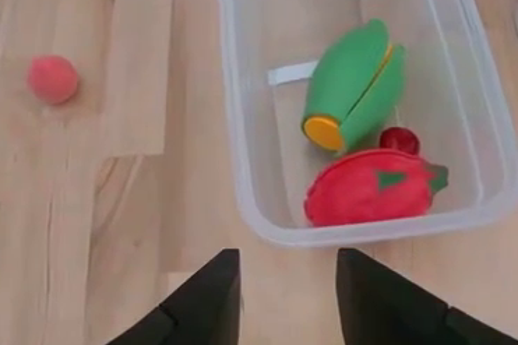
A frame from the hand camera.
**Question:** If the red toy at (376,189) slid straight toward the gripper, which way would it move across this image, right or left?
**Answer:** Left.

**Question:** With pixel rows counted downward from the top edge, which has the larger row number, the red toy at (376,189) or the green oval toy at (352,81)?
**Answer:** The red toy.

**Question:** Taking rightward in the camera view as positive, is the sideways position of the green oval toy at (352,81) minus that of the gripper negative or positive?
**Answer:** Positive.

